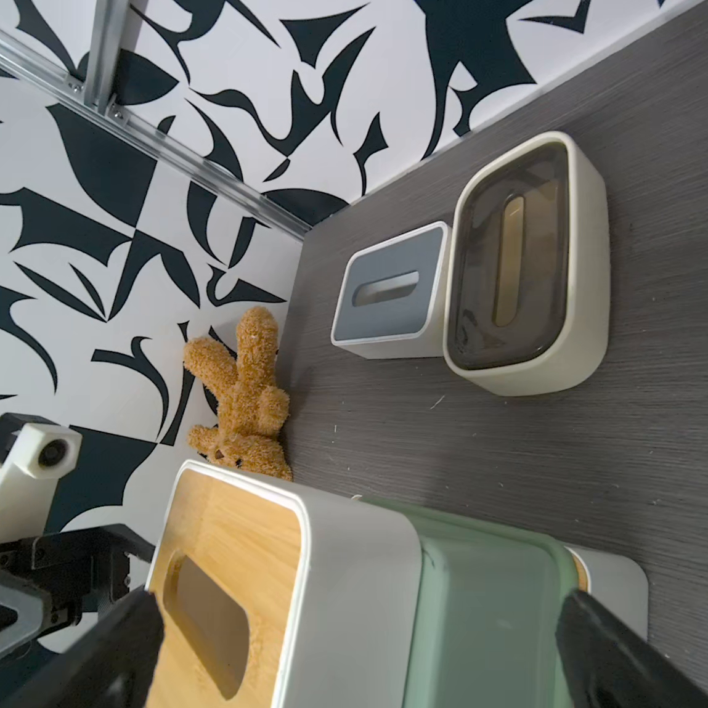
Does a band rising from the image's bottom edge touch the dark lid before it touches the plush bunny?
no
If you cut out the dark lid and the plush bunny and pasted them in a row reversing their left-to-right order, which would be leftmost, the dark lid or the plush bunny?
the dark lid
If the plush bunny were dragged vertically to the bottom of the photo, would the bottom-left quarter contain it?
yes
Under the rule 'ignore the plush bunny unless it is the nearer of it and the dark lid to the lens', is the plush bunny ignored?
yes
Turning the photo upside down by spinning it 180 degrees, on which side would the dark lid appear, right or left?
left
